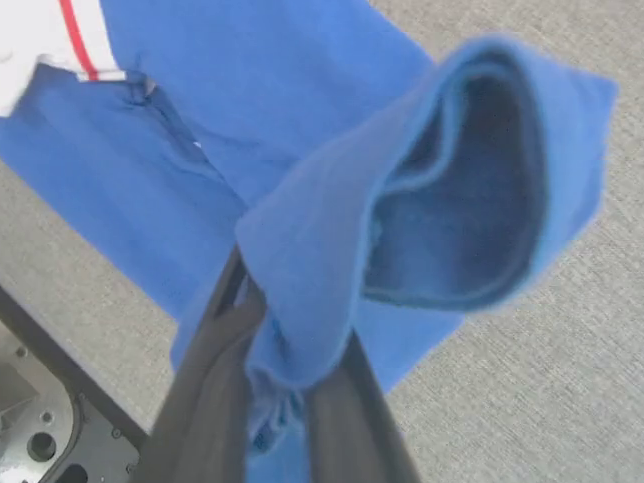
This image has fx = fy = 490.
The distance between the lens and the point at (459, 390) is 8.0 inches.
Seen from the camera, the garment at pixel (216, 40) lies at a depth of 7.8 inches.
Taking the point at (638, 26) as the reference, the point at (117, 354) is farther away by 1.3 inches.
The range from the camera to the point at (631, 169) is 7.7 inches.
From where the picture was taken, the point at (541, 421) is about 7.9 inches away.
The depth at the point at (158, 128) is 8.1 inches.
